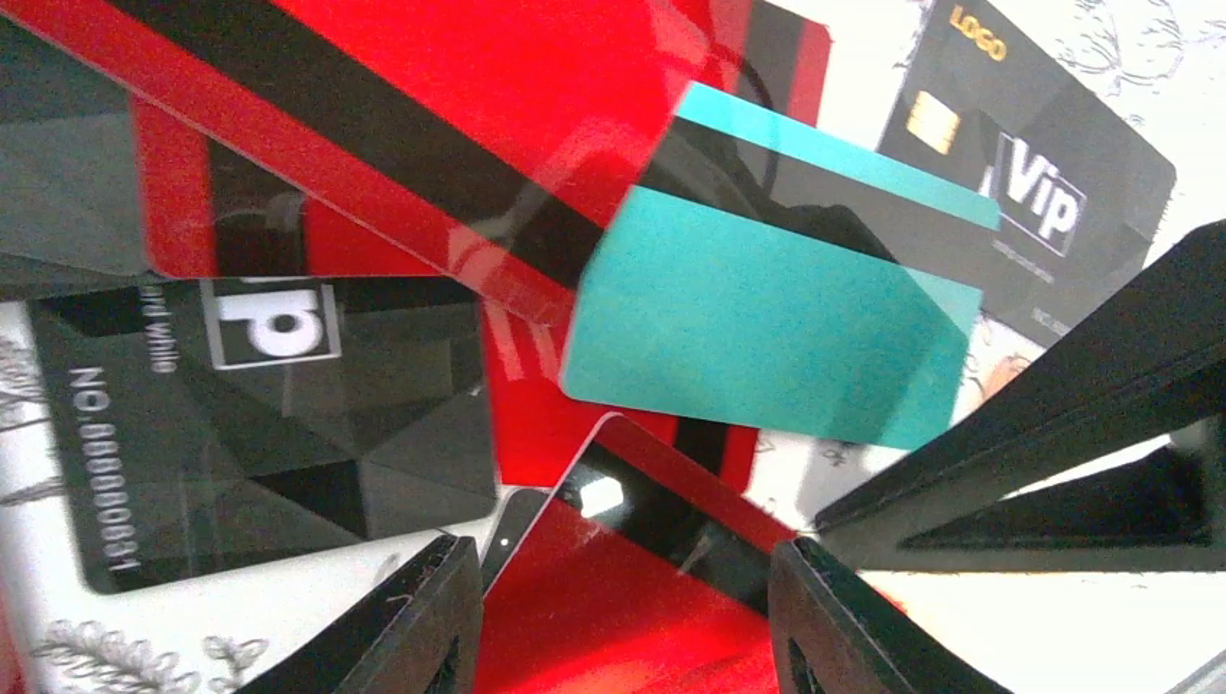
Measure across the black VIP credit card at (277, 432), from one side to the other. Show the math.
Real size ≈ 3.8 cm
Opposite edges: (247, 279), (302, 553)
Apparent size = √((302 − 247)² + (553 − 279)²) = 279 px
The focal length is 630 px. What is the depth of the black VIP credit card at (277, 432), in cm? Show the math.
Depth = focal length × real size ÷ apparent size = 630 × 3.8 ÷ 279 = 8.6 cm
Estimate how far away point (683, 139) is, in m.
0.10
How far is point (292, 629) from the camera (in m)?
0.09
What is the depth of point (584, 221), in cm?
9.5
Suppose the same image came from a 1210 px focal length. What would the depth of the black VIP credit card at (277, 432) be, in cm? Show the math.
Depth = focal length × real size ÷ apparent size = 1210 × 3.8 ÷ 279 = 16.5 cm
